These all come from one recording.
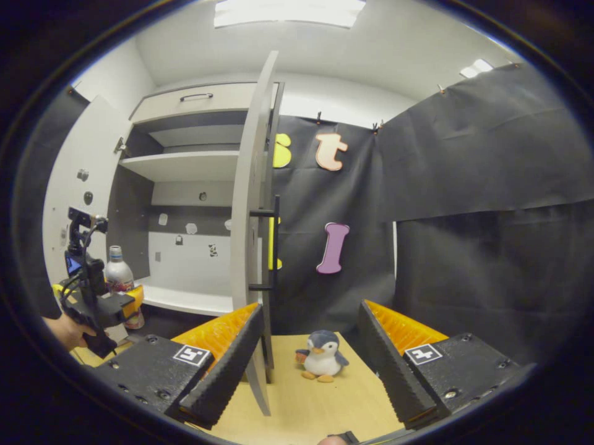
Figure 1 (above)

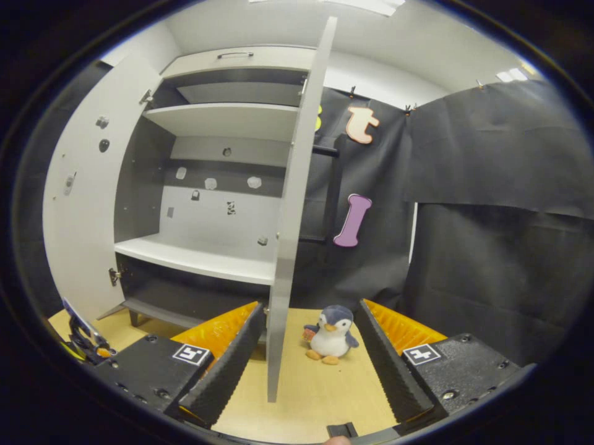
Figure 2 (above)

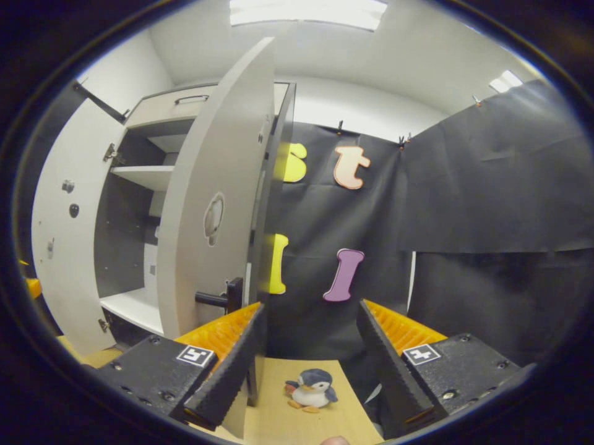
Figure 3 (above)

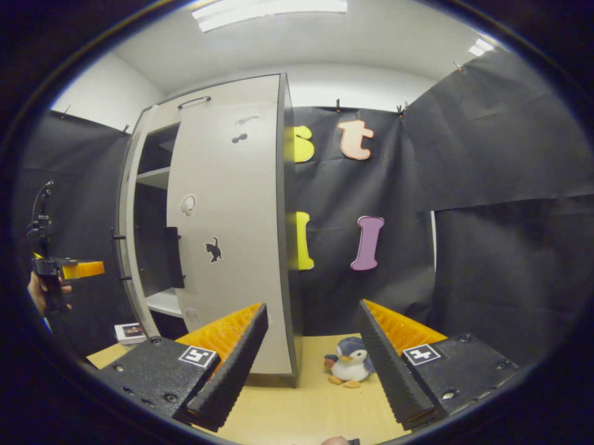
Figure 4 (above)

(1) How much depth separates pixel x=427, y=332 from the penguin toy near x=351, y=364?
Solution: 33.5 cm
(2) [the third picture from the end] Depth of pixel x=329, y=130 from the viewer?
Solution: 91.1 cm
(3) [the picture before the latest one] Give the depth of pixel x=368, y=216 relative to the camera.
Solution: 89.2 cm
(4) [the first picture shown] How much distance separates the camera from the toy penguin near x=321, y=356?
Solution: 46.4 cm
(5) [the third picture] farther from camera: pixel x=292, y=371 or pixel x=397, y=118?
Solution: Pixel x=397, y=118
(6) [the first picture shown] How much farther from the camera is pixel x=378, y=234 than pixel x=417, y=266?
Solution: 26.1 cm
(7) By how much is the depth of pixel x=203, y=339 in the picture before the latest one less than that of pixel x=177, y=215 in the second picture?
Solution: 53.1 cm
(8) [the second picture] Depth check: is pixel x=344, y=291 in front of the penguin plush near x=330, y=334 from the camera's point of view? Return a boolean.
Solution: False
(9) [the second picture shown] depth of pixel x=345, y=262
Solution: 96.7 cm
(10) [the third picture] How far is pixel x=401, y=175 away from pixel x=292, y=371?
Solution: 124.0 cm
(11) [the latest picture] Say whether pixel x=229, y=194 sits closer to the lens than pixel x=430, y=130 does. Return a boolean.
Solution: True
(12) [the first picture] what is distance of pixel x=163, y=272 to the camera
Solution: 61.8 cm
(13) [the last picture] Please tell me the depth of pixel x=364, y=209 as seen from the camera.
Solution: 89.4 cm
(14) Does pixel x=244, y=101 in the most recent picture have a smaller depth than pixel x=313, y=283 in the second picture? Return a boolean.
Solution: True
